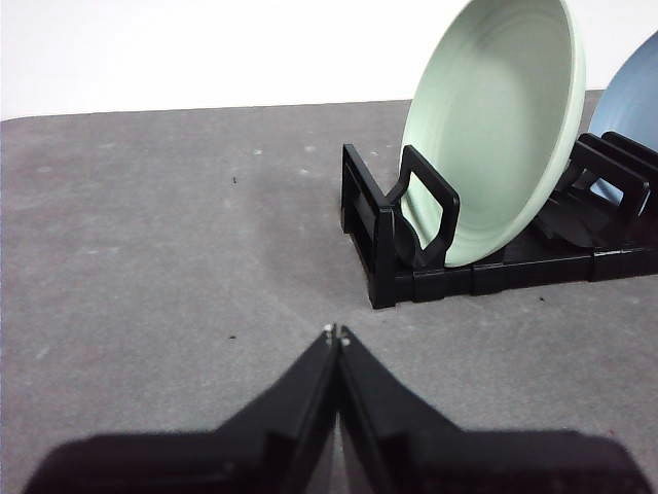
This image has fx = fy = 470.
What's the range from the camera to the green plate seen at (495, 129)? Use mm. The depth is 341 mm.
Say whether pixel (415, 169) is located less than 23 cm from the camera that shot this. no
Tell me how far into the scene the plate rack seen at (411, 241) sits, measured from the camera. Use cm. The plate rack seen at (411, 241) sits about 36.2 cm away.
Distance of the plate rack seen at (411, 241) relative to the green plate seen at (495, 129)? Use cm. It's about 10.2 cm.
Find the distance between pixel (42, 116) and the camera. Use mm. 671 mm, roughly.
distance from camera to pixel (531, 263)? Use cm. Roughly 33.8 cm.
